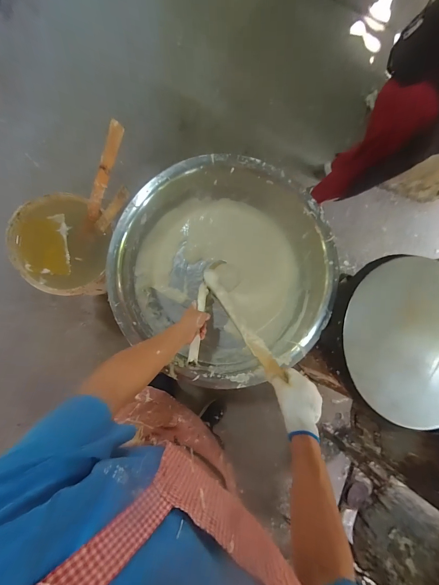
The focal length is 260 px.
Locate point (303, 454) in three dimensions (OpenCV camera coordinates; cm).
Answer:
(14.1, 27.1, 43.9)

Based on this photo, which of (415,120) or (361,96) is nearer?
(415,120)

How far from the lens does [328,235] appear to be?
658 millimetres

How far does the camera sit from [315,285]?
2.333ft

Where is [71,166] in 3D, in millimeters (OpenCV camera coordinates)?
(-735, -625, 1306)

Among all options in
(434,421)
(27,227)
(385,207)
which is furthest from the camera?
(385,207)

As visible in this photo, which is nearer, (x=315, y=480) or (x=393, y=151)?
(x=315, y=480)

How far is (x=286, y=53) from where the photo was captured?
1634mm

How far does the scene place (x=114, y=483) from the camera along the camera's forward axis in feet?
0.74

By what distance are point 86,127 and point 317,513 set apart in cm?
170.8

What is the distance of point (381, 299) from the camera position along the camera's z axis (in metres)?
0.59

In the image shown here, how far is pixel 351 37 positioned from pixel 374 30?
140 mm

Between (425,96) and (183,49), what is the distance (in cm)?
143.8

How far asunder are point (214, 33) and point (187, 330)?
76.26 inches

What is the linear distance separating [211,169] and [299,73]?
1.51m

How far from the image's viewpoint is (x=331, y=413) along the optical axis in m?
1.40

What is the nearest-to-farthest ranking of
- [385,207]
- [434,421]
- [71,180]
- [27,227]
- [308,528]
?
[308,528]
[434,421]
[27,227]
[71,180]
[385,207]

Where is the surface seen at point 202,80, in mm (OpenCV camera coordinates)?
(-98, -1264, 1566)

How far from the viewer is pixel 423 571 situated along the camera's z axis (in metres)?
0.80

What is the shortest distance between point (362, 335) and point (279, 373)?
211 millimetres

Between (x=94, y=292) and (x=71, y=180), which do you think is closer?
(x=94, y=292)

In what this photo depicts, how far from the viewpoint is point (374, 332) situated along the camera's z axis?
0.60 meters

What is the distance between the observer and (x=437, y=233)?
5.266 feet
